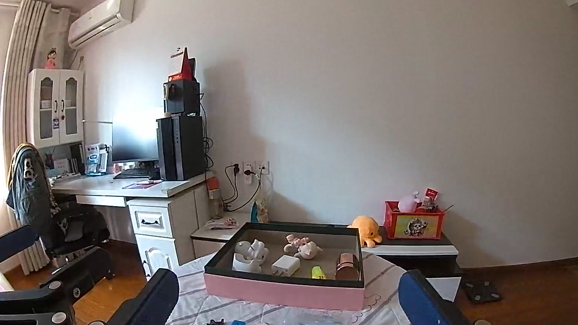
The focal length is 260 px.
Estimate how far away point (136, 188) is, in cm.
130.8
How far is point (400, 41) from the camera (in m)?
1.320
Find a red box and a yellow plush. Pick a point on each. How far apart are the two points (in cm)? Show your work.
Red box: pixel (420, 225), depth: about 134.8 cm
Yellow plush: pixel (368, 229), depth: about 132.9 cm
Difference in the image plane: about 32.8 cm
Depth difference = 134.8 - 132.9 = 1.9 cm
Distance = sqrt(difference in the image plane^2 + depth difference^2) = sqrt(32.8^2 + 1.9^2) = 32.9 cm
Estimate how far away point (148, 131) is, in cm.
159.0
